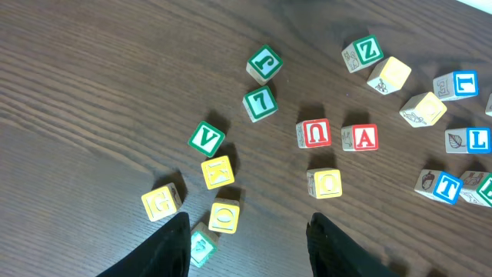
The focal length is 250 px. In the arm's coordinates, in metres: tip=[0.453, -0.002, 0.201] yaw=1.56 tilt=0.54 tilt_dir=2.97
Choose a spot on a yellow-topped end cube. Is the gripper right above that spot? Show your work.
Yellow-topped end cube: pixel (224, 215)
Where the gripper would land: (231, 182)
Gap right in the image ≈ -0.007 m
Gap up in the image ≈ -0.035 m
Image right, in the arm's axes = (cos(yaw), sin(yaw)) = (cos(1.56), sin(1.56)) = (0.011, 1.000)
Image up, in the arm's axes = (-sin(yaw), cos(yaw)) = (-1.000, 0.011)
Move = gap right · image right + gap up · image up = -0.007 · (0.011, 1.000) + (-0.035) · (-1.000, 0.011) = (0.035, -0.007) m
New position = tip + move = (0.453, -0.002) + (0.035, -0.007) = (0.488, -0.009) m
Distance to move = √(0.035² + (-0.007)²) = 0.036 m
Lined up (within 0.02 m)? 0.036 ≥ 0.02, so no
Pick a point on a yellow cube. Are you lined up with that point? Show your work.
Yellow cube: pixel (216, 166)
Where the gripper would land: (231, 182)
Gap right in the image ≈ -0.016 m
Gap up in the image ≈ 0.017 m
Image right, in the arm's axes = (cos(yaw), sin(yaw)) = (cos(1.56), sin(1.56)) = (0.011, 1.000)
Image up, in the arm's axes = (-sin(yaw), cos(yaw)) = (-1.000, 0.011)
Move = gap right · image right + gap up · image up = -0.016 · (0.011, 1.000) + 0.017 · (-1.000, 0.011) = (-0.017, -0.016) m
New position = tip + move = (0.453, -0.002) + (-0.017, -0.016) = (0.436, -0.018) m
Distance to move = √((-0.017)² + (-0.016)²) = 0.023 m
Lined up (within 0.02 m)? 0.023 ≥ 0.02, so no
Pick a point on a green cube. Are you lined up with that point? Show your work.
Green cube: pixel (207, 138)
Where the gripper would land: (231, 182)
Gap right in the image ≈ -0.026 m
Gap up in the image ≈ 0.047 m
Image right, in the arm's axes = (cos(yaw), sin(yaw)) = (cos(1.56), sin(1.56)) = (0.011, 1.000)
Image up, in the arm's axes = (-sin(yaw), cos(yaw)) = (-1.000, 0.011)
Move = gap right · image right + gap up · image up = -0.026 · (0.011, 1.000) + 0.047 · (-1.000, 0.011) = (-0.047, -0.025) m
New position = tip + move = (0.453, -0.002) + (-0.047, -0.025) = (0.406, -0.027) m
Distance to move = √((-0.047)² + (-0.025)²) = 0.053 m
Lined up (within 0.02 m)? 0.053 ≥ 0.02, so no
